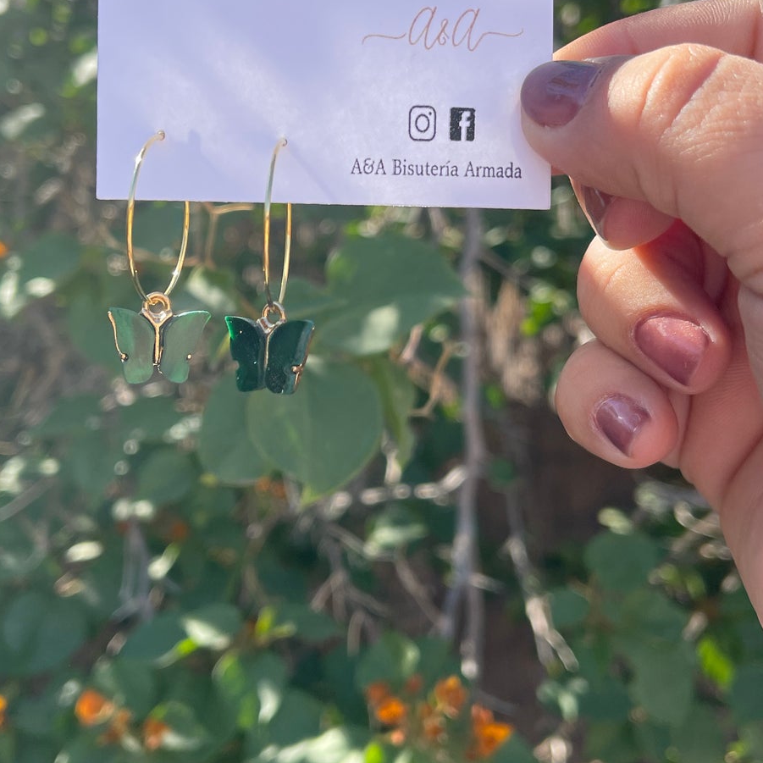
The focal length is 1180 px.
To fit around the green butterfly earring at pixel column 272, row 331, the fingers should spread 1.6 cm.
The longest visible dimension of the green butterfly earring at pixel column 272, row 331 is 4.8 cm.
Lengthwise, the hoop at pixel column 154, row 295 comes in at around 3.6 cm.
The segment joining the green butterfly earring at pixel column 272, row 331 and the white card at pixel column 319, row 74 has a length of 5.2 cm.
